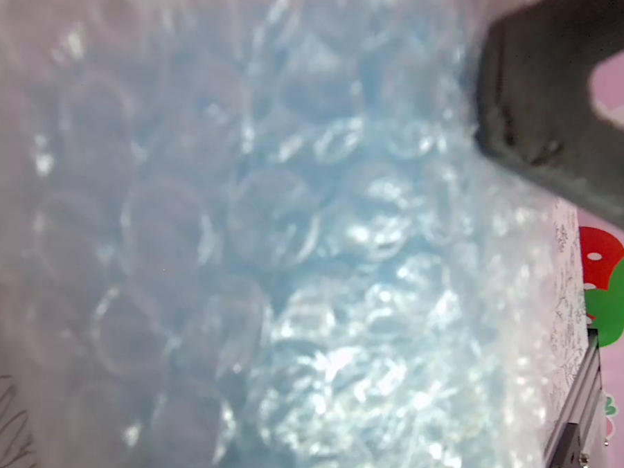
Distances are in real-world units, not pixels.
distance from the point at (562,462) to the point at (504,11) is roughly 42.7 centimeters
The distance from the point at (249,136) to the point at (611,307) is 65.6 centimeters.
In terms of distance to the camera, between the point at (525,105) and the point at (564,452) the larger belongs to the point at (564,452).
From the viewpoint of this photo, the point at (249,136) is 5.4 centimeters away.
